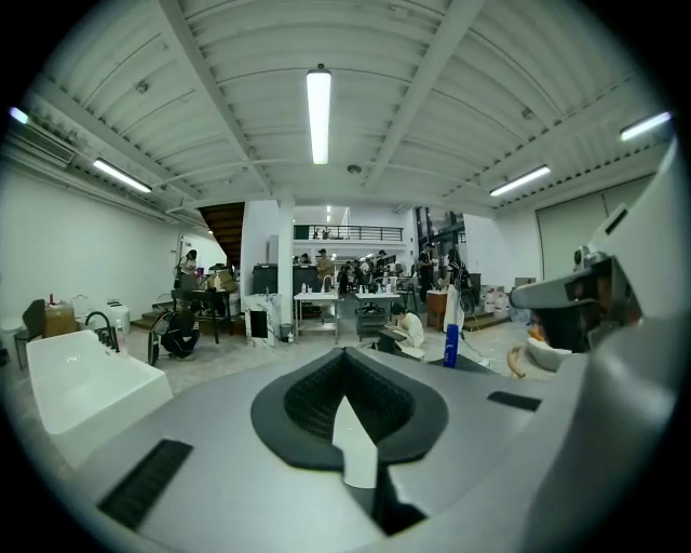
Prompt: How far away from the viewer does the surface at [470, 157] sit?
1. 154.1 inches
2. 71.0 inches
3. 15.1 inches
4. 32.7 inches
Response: 2.

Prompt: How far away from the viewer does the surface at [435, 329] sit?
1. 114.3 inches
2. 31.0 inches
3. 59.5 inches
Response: 1.

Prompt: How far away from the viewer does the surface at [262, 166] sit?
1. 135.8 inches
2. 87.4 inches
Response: 2.

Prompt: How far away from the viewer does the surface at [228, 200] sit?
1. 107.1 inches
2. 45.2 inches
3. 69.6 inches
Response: 1.

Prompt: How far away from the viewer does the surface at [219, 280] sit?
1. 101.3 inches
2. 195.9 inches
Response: 1.

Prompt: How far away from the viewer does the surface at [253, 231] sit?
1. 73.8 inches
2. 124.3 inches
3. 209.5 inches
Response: 2.

